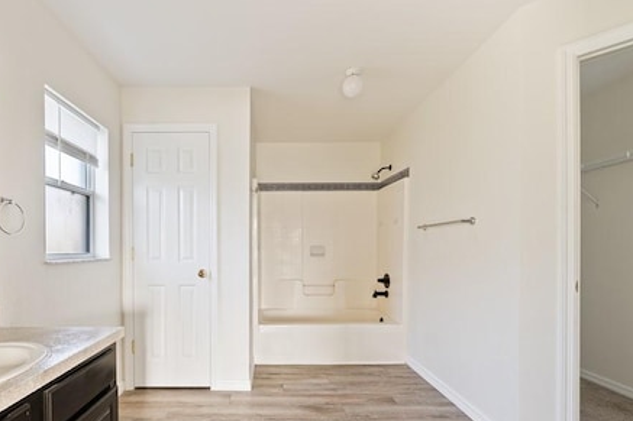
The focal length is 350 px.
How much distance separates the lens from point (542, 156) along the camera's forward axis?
6.53 ft

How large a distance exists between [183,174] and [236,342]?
4.48ft

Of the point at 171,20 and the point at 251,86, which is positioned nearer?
the point at 171,20

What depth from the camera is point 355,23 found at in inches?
83.0

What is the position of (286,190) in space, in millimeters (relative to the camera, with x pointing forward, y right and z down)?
(4298, -407, -221)

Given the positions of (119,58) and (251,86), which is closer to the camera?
(119,58)

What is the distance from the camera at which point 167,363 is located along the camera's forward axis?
8.19ft

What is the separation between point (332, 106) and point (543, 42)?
157cm

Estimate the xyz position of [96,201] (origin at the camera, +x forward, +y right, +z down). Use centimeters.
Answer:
(228, -155, -6)

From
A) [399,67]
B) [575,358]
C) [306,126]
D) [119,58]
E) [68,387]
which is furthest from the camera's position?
[306,126]

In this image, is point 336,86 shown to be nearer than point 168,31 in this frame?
No

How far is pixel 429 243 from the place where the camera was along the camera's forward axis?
310 cm

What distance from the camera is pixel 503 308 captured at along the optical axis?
2.12 meters

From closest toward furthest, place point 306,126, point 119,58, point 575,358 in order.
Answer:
point 575,358 → point 119,58 → point 306,126

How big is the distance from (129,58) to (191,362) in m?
2.19

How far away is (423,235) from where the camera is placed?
10.5 feet

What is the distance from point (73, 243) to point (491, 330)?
8.57 feet

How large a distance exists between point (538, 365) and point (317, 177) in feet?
9.64

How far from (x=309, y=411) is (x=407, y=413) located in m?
0.66

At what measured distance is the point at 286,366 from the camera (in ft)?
10.5

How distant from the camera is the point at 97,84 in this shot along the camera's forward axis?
225 centimetres

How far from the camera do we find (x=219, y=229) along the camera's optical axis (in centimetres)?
265

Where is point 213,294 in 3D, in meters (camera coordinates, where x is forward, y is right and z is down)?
(2.58, -0.81, 0.65)
